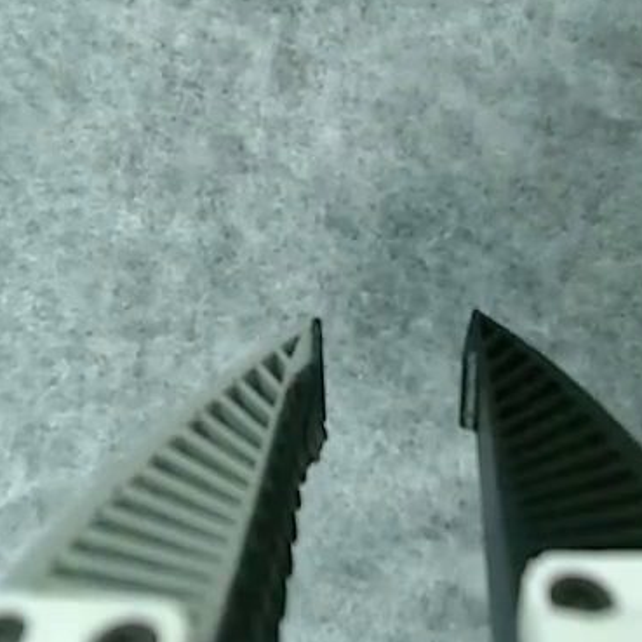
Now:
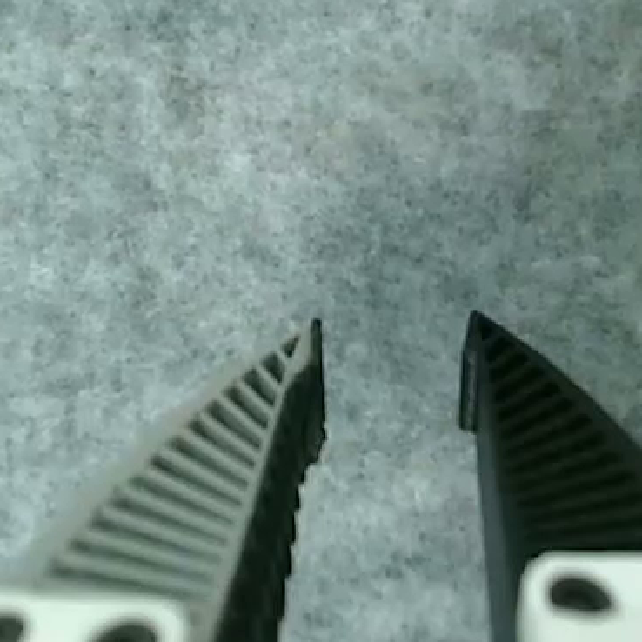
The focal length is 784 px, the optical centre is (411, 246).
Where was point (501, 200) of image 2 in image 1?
[573, 200]
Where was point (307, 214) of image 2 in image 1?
[389, 192]
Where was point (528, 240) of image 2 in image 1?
[592, 240]
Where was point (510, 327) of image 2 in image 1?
[567, 319]
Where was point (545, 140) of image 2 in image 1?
[623, 148]
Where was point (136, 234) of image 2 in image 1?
[225, 193]
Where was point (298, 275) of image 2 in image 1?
[373, 249]
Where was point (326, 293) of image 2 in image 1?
[398, 268]
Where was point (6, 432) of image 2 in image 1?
[79, 368]
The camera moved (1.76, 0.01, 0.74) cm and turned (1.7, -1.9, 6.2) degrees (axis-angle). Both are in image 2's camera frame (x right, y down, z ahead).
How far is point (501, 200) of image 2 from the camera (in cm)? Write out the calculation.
Match in image 1: (573, 200)
Lens distortion: small
With the camera's turn undone = (573, 200) rotated by (-1.7, 1.9, -6.2) degrees = (595, 204)
Shift in x = 595 - 501 = 94 px
Pixels from centre = 595 - 411 = 184 px
Depth = (focal length * move right - pixels from centre * move ahead) / shift = (784 * 1.76 - 184 * 0.74) / 94 = (1379.84 - 136.16) / 94 = 1243.68 / 94 = 13.2 cm
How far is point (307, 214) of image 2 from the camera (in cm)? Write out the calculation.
Match in image 1: (389, 192)
Lens distortion: small
With the camera's turn undone = (389, 192) rotated by (-1.7, 1.9, -6.2) degrees = (411, 217)
Shift in x = 411 - 307 = 104 px
Pixels from centre = 411 - 411 = 0 px
Depth = (focal length * move right - pixels from centre * move ahead) / shift = (784 * 1.76 - 0 * 0.74) / 104 = (1379.84 - 0) / 104 = 1379.84 / 104 = 13.3 cm
